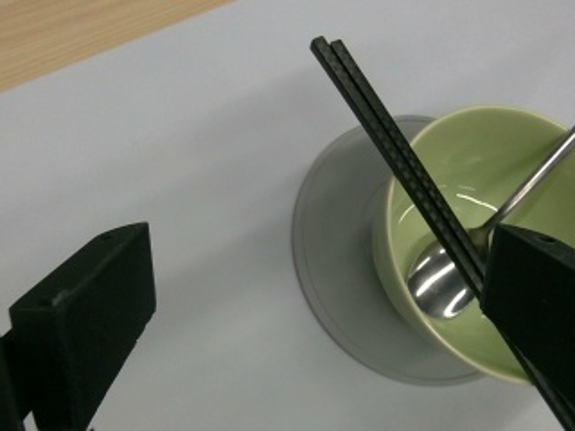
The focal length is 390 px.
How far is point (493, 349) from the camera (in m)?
0.188
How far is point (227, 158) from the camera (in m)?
0.228
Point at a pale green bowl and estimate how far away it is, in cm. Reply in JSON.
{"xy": [480, 148], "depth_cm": 20.0}
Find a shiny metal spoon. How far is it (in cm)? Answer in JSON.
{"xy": [441, 291], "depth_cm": 19.0}
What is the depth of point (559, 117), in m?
0.269
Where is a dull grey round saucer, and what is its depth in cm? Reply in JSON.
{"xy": [358, 318], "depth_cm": 21.1}
